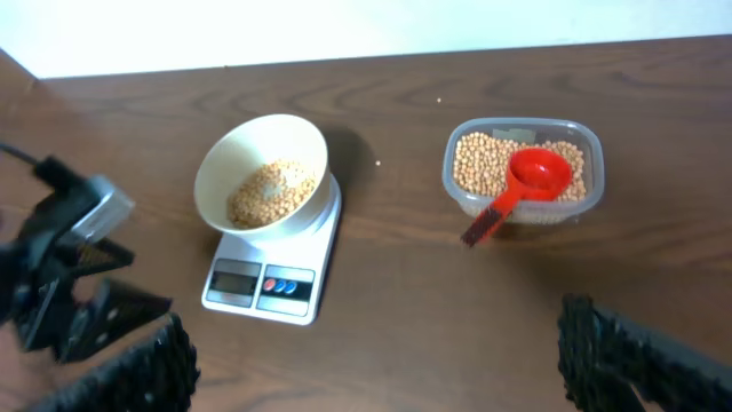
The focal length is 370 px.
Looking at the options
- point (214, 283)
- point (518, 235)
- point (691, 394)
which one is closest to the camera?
point (691, 394)

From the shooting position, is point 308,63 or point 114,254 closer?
point 114,254

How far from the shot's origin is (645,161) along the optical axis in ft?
1.44

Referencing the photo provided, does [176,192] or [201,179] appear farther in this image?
[176,192]

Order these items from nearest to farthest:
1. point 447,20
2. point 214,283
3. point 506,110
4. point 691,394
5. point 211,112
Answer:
point 691,394
point 214,283
point 506,110
point 447,20
point 211,112

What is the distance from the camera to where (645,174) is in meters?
0.43

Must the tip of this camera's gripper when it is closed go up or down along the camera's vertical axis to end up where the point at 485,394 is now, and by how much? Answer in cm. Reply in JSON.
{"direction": "down", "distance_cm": 15.0}

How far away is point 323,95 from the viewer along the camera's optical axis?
62.5 cm

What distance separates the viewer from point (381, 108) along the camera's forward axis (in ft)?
1.90

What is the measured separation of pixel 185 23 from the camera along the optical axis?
666 mm

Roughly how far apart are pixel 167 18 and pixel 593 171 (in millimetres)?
719

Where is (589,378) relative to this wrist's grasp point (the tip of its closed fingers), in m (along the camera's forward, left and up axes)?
(-0.022, -0.045, 0.000)

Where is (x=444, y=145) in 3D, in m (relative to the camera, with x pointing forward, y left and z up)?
(0.518, -0.114, 0.081)

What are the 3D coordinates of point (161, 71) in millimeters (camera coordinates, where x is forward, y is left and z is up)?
(777, 423, 279)

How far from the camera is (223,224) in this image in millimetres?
437

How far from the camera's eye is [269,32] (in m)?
0.65

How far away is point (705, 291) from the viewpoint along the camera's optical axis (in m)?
0.36

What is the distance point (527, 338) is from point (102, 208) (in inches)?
15.89

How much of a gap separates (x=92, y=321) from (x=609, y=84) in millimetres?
643

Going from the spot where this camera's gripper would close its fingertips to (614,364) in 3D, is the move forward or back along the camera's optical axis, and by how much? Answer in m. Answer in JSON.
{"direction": "back", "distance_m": 0.025}

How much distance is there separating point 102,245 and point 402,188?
34.4cm

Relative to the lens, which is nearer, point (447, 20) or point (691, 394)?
point (691, 394)

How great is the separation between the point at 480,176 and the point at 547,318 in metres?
0.16

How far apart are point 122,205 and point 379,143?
34.1cm

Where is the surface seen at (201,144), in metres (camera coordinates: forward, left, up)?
(0.632, 0.274, 0.101)

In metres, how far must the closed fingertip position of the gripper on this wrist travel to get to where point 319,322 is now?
0.36

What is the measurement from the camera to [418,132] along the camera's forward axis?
21.26 inches
